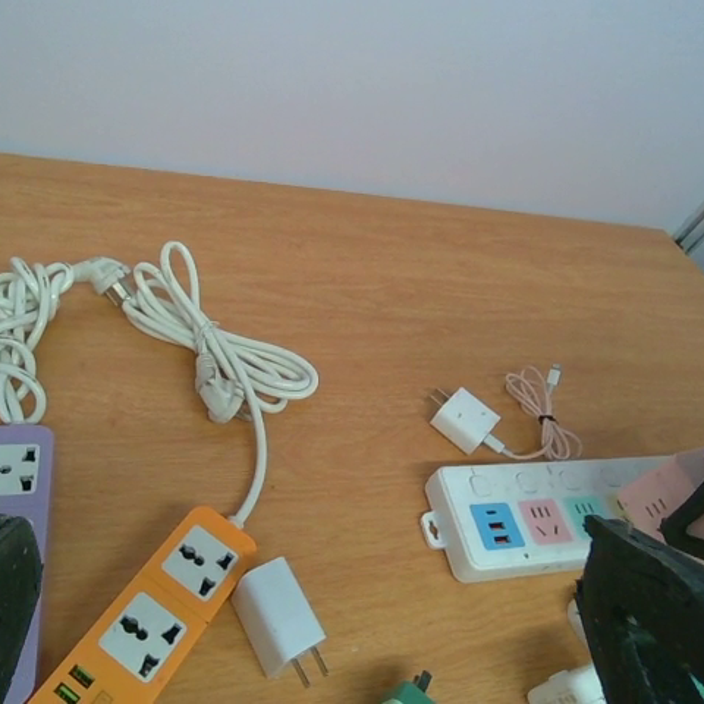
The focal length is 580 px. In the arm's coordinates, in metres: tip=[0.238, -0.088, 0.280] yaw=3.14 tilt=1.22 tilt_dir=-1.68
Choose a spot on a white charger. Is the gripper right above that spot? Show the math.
White charger: pixel (282, 627)
Where the gripper would land: below the picture
Error right in the picture ≈ 0.051 m
Error up in the picture ≈ 0.059 m
Picture right, in the arm's axes = (cos(yaw), sin(yaw)) = (cos(3.14), sin(3.14)) = (-1.000, 0.002)
Picture up, in the arm's axes = (-sin(yaw), cos(yaw)) = (-0.002, -1.000)
Move = error right * picture right + error up * picture up = 0.051 * (-1.000, 0.002) + 0.059 * (-0.002, -1.000) = (-0.051, -0.059) m
Goal = tip + move = (0.238, -0.088) + (-0.051, -0.059) = (0.187, -0.147) m
Distance to move = sqrt((-0.051)^2 + (-0.059)^2) = 0.078 m
Lined up (within 0.02 m)? 0.078 >= 0.02, so no
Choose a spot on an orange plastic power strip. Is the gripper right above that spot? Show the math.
Orange plastic power strip: pixel (141, 638)
Where the gripper would land: below the picture
Error right in the picture ≈ -0.021 m
Error up in the picture ≈ 0.052 m
Picture right, in the arm's axes = (cos(yaw), sin(yaw)) = (cos(3.14), sin(3.14)) = (-1.000, 0.002)
Picture up, in the arm's axes = (-sin(yaw), cos(yaw)) = (-0.002, -1.000)
Move = error right * picture right + error up * picture up = -0.021 * (-1.000, 0.002) + 0.052 * (-0.002, -1.000) = (0.021, -0.052) m
Goal = tip + move = (0.238, -0.088) + (0.021, -0.052) = (0.259, -0.140) m
Distance to move = sqrt(0.021^2 + (-0.052)^2) = 0.056 m
Lined up (within 0.02 m)? 0.056 >= 0.02, so no
